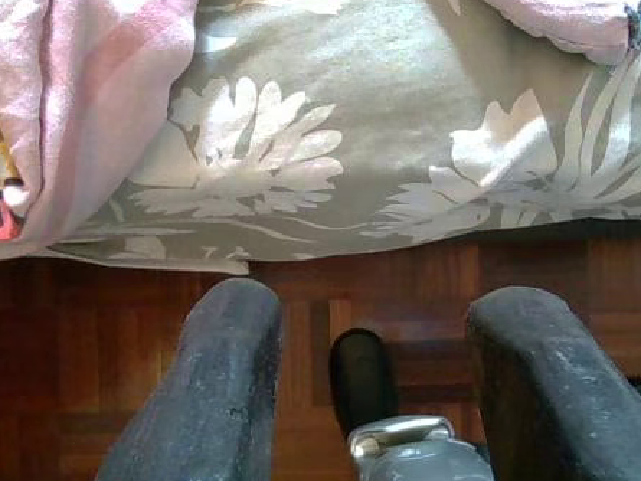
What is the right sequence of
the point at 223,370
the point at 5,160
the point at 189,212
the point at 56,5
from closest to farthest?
the point at 223,370, the point at 56,5, the point at 5,160, the point at 189,212

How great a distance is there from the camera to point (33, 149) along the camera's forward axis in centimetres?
22.4

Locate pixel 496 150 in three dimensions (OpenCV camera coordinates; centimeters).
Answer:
(8.1, -4.1, 27.0)

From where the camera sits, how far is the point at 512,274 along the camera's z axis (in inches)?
26.15

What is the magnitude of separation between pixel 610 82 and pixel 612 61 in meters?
0.01

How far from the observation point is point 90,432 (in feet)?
2.25

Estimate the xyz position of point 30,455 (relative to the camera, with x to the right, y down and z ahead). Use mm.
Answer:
(-350, 261, 690)

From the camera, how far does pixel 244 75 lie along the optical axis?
25.6cm

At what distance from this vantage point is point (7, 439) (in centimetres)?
69.1

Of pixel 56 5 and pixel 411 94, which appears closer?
pixel 56 5

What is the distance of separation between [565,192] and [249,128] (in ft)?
0.53

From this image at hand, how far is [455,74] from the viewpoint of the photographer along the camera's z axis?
25.4cm

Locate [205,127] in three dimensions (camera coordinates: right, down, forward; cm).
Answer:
(-5.1, -5.0, 26.5)

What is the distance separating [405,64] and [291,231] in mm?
127

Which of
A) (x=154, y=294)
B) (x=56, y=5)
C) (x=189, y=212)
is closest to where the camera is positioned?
(x=56, y=5)

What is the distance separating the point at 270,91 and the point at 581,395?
8.58 inches

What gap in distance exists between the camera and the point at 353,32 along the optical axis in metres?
0.25

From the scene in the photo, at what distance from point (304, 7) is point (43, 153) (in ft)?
0.39

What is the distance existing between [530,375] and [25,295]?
28.20 inches

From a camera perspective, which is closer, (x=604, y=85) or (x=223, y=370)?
(x=223, y=370)

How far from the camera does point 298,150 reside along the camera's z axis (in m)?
0.27

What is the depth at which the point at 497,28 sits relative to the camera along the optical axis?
245mm
